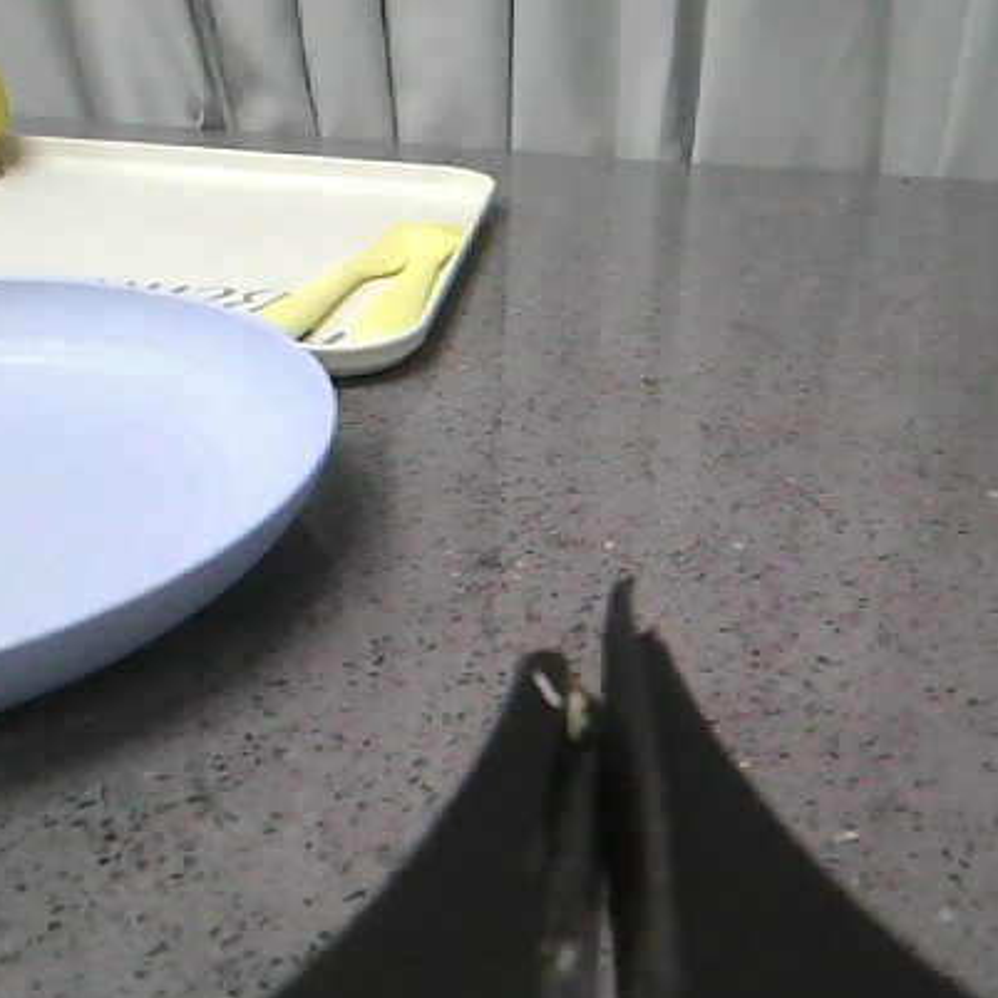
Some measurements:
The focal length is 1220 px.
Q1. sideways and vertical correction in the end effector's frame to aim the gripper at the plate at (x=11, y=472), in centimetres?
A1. left 16.0 centimetres / down 6.6 centimetres

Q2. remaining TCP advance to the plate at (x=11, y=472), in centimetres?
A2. 21.4 centimetres

